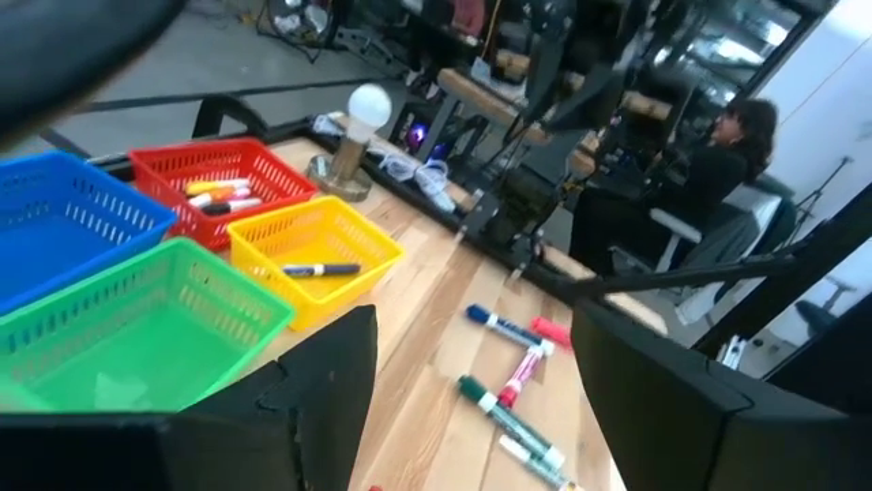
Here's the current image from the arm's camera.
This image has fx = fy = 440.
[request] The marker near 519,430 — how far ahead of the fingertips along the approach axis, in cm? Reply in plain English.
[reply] Approximately 23.8 centimeters.
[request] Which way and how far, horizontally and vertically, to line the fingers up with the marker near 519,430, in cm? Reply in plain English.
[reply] It needs 6.6 centimeters right and 24.8 centimeters down.
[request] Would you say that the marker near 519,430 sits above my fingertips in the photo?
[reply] No.
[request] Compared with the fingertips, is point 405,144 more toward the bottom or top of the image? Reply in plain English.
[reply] Point 405,144 is closer to the top edge than the fingertips.
